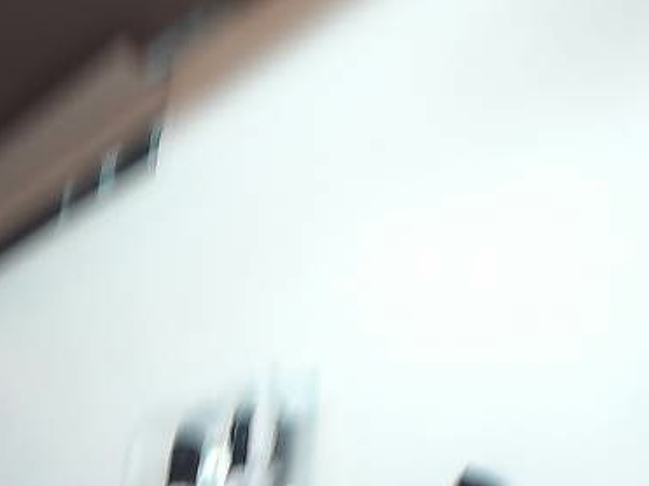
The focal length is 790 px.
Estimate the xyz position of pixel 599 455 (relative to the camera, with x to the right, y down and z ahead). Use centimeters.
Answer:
(9.7, 7.5, 28.1)

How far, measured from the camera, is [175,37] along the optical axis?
0.716 metres

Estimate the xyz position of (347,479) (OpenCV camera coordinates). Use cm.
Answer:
(1.0, 10.5, 35.7)

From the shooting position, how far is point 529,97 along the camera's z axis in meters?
0.397

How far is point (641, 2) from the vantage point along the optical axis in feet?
1.245

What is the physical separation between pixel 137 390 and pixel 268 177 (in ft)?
0.521

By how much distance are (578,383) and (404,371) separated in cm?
8.7

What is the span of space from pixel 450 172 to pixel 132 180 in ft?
1.140

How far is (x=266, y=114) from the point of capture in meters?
0.572

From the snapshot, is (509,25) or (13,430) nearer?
(509,25)

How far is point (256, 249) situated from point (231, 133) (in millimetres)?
132

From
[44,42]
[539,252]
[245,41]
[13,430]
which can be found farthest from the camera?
[44,42]

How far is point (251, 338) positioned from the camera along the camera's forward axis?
456 millimetres

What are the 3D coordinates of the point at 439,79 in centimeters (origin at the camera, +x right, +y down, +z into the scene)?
(6.7, -9.5, 45.5)

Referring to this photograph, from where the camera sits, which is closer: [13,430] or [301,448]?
[301,448]

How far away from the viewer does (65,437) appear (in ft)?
1.782

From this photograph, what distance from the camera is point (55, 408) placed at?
57.3cm

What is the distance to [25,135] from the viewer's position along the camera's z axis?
0.766 meters

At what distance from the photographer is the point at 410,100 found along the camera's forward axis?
46.4 cm

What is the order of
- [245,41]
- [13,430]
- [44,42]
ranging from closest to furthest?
[13,430], [245,41], [44,42]

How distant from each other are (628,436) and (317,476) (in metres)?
0.150

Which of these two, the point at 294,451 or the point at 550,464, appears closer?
the point at 550,464

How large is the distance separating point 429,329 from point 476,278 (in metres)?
0.032
